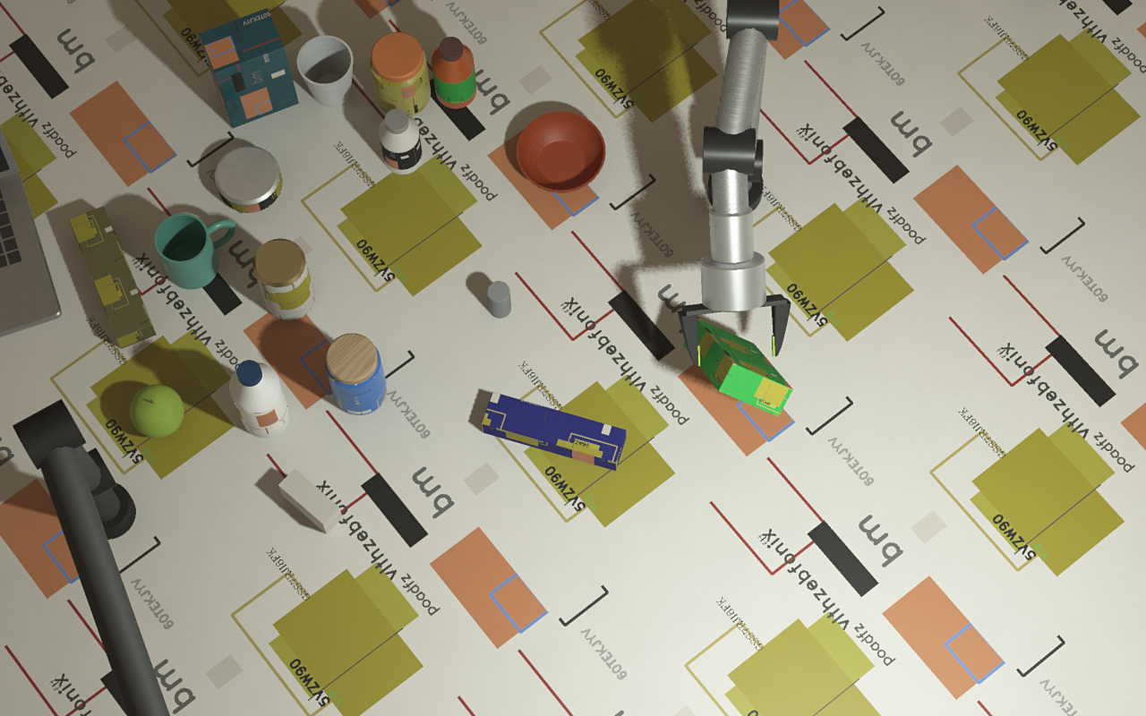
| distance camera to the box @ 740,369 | 2.87 m |
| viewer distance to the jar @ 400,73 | 3.17 m |
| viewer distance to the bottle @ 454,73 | 3.20 m |
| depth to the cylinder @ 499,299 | 3.12 m |
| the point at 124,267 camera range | 3.17 m |
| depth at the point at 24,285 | 3.19 m |
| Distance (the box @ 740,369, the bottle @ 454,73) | 0.61 m |
